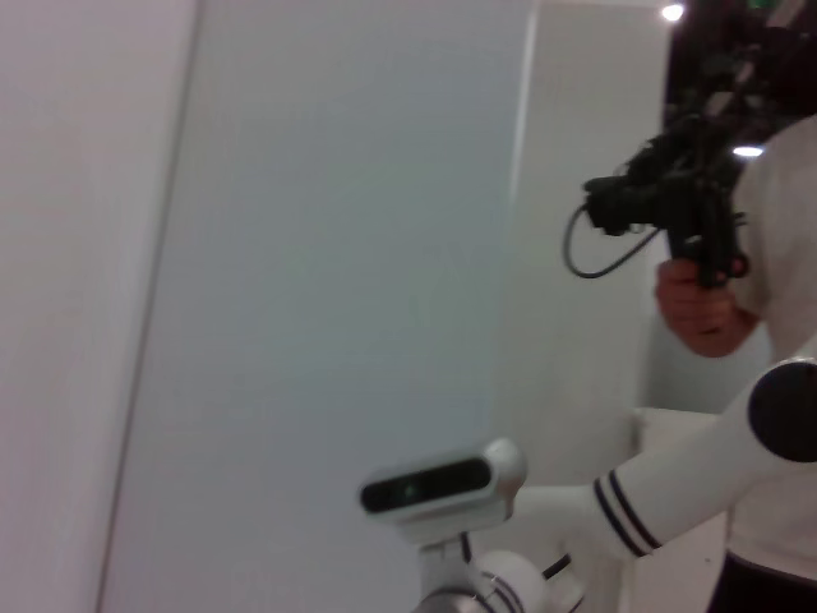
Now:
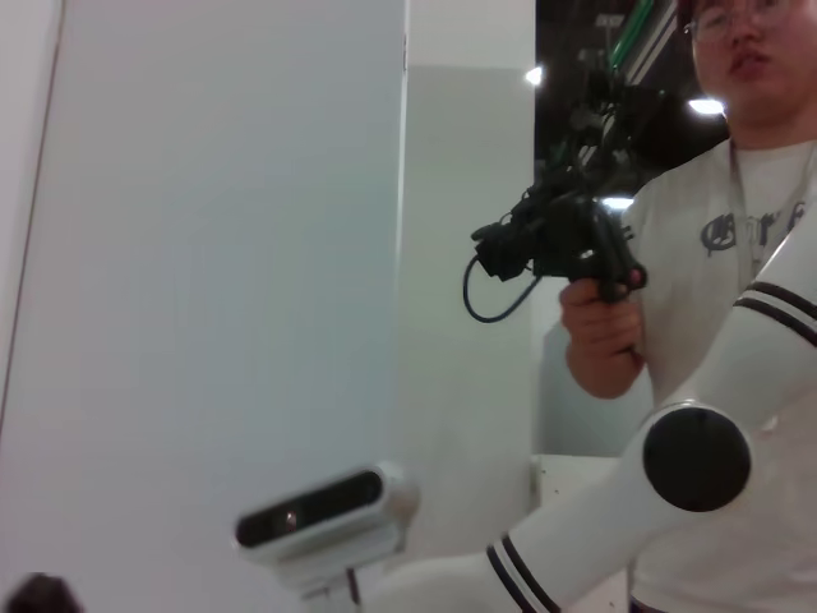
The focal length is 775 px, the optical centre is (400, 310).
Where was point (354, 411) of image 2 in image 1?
[459, 345]
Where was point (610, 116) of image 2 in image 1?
[746, 61]
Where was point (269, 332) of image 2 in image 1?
[383, 265]
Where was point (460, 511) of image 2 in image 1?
[557, 455]
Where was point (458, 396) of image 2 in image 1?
[563, 343]
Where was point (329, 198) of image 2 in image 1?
[448, 137]
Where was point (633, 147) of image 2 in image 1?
[769, 92]
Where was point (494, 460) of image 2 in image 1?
[596, 408]
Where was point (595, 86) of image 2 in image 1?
[731, 28]
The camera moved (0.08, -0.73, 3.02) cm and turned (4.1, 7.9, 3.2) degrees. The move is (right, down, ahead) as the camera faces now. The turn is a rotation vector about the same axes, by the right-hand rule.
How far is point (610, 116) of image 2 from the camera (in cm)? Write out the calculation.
Same point in image 1: (746, 61)
Lens distortion: small
Corrected for the turn = (746, 61) rotated by (-4.1, -7.9, -3.2) degrees = (607, 117)
Parallax in x = 607 − 610 = -3 px, too small to triangulate
Depth by eye ≈ 123.9 cm
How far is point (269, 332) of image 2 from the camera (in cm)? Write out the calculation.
Same point in image 1: (383, 265)
Lens distortion: small
Corrected for the turn = (383, 265) rotated by (-4.1, -7.9, -3.2) degrees = (274, 324)
Parallax in y = 324 − 332 = -8 px, too small to triangulate
Depth by eye ≈ 80.8 cm
